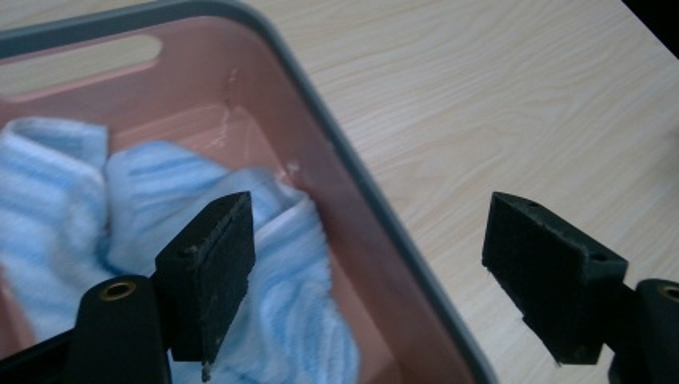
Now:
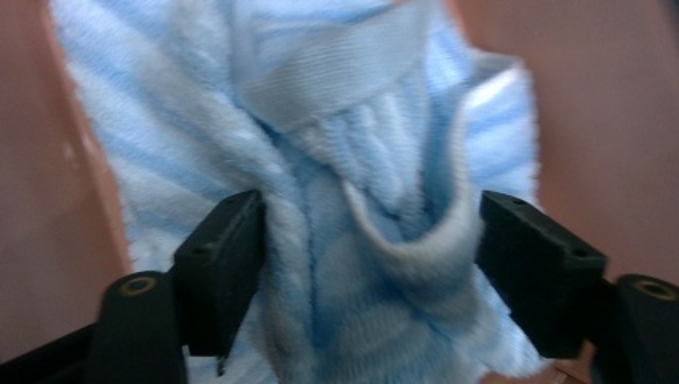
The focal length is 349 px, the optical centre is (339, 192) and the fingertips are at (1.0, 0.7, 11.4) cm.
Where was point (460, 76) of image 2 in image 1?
[262, 216]
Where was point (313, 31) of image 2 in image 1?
[172, 202]
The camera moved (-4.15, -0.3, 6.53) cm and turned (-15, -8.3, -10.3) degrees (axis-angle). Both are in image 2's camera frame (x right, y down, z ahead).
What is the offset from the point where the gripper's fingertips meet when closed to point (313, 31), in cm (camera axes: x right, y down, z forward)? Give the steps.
In image 1: (172, 202)
Lens distortion: small
With the camera's turn undone = (172, 202) rotated by (15, 8.3, 10.3) degrees = (235, 86)
Disparity in x = 235 - 313 = -78 px
Pixels from centre = 235 - 339 = -104 px
Depth = (focal length × move right - pixels from centre × move ahead) / disparity = (349 × (-4.15) - (-104) × 6.53) / (-78) = (-1448.35 - (-679.12)) / (-78) = -769.23 / (-78) = 9.9 cm
Right of the camera = (x - centre x) × depth / focal length = (313 - 339) × 9.9 / 349 = -0.7 cm
Down from the camera = (y - centre y) × depth / focal length = (31 - 192) × 9.9 / 349 = -4.6 cm
Offset = (right, down, depth) - fingertips = (-0.7, -4.6, 9.9) - (1.0, 0.7, 11.4) = (-1.7, -5.3, -1.5) cm
Would the fingertips close on that exact spot? no
